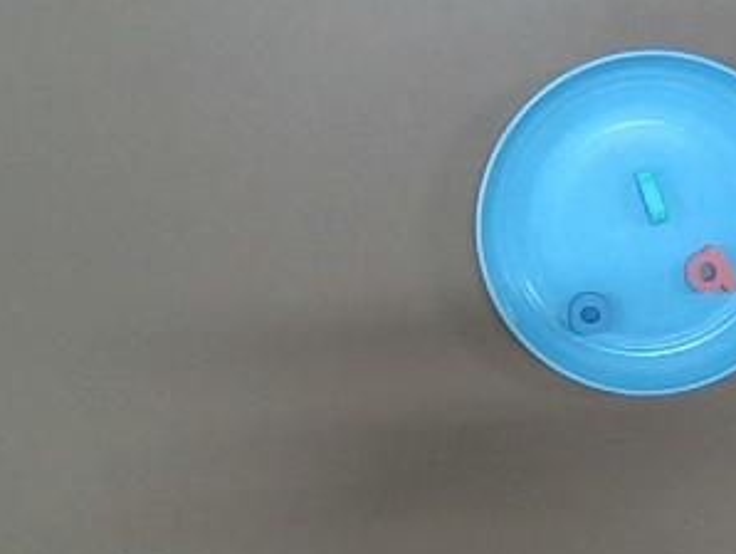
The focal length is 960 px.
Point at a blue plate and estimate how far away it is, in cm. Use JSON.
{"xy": [650, 211], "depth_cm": 55.6}
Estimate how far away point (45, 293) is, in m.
0.571
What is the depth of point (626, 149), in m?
0.559
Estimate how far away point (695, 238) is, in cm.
56.7
